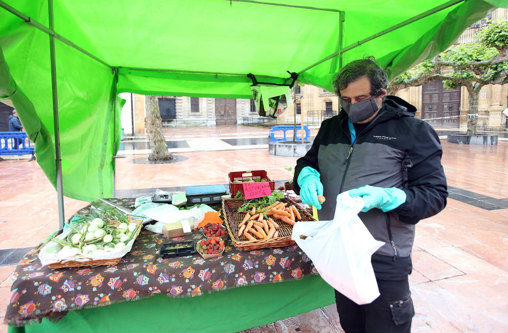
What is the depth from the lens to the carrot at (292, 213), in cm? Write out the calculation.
Edges: (291, 205), (294, 221)
Physical size parallel to the image plane ≈ 13.7 cm
Apparent size = √((294 − 291)² + (221 − 205)²) = 16 px
Focal length ≈ 300 px
Depth = focal length × physical size ÷ apparent size = 300 × 13.7 ÷ 16 = 256.9 cm
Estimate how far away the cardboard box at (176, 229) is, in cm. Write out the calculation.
Edges: (162, 231), (193, 226)
Physical size parallel to the image plane ≈ 25.4 cm
Apparent size = √((193 − 162)² + (231 − 226)²) = 31 px
Depth = focal length × physical size ÷ apparent size = 300 × 25.4 ÷ 31 = 245.8 cm
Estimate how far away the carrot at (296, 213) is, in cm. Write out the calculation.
Edges: (292, 205), (301, 220)
Physical size parallel to the image plane ≈ 15.2 cm
Apparent size = √((301 − 292)² + (220 − 205)²) = 17 px
Depth = focal length × physical size ÷ apparent size = 300 × 15.2 ÷ 17 = 268.2 cm
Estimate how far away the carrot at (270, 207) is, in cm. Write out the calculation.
Edges: (257, 212), (280, 202)
Physical size parallel to the image plane ≈ 22.0 cm
Apparent size = √((280 − 257)² + (212 − 202)²) = 25 px
Depth = focal length × physical size ÷ apparent size = 300 × 22.0 ÷ 25 = 264.0 cm
